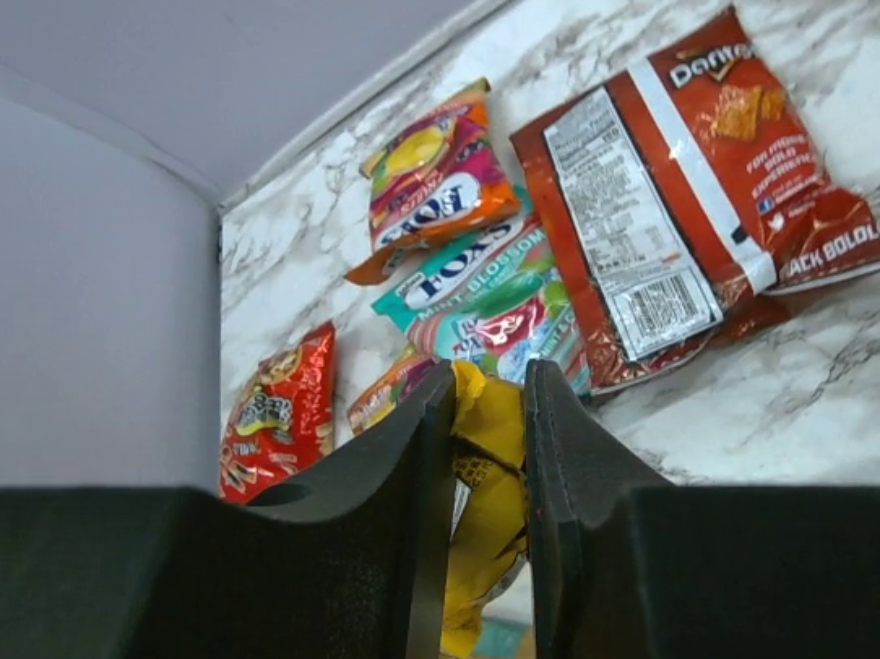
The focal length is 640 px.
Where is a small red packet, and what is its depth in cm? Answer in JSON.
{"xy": [280, 424], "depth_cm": 45.4}
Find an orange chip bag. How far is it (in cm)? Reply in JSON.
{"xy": [442, 187], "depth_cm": 44.3}
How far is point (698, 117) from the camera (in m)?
0.379
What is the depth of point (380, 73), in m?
0.616
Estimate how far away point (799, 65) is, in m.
0.388
